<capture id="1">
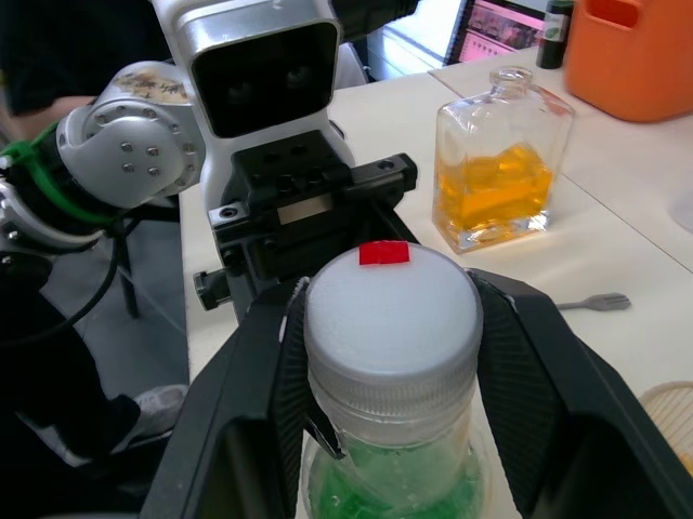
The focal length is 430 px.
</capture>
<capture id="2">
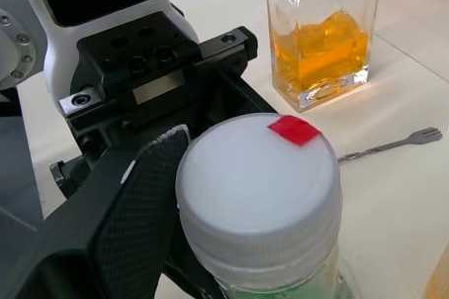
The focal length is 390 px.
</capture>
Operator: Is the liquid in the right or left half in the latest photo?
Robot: right
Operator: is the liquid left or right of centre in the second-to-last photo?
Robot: right
